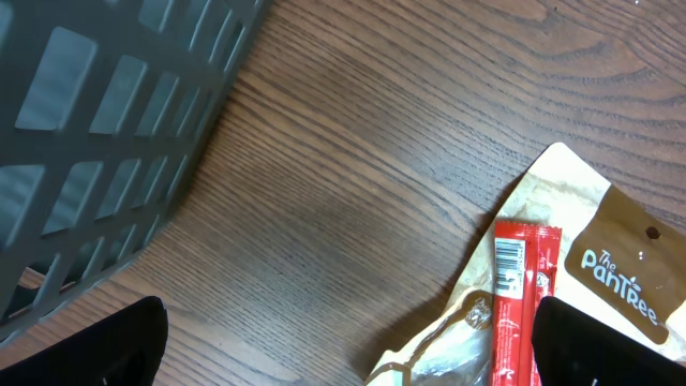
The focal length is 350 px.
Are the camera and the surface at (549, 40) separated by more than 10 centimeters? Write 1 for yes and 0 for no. 1
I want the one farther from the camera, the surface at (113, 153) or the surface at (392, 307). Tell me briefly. I'd go with the surface at (392, 307).
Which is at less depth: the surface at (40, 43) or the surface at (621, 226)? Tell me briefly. The surface at (40, 43) is nearer.
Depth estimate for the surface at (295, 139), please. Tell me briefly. Maybe 22.5 centimeters.
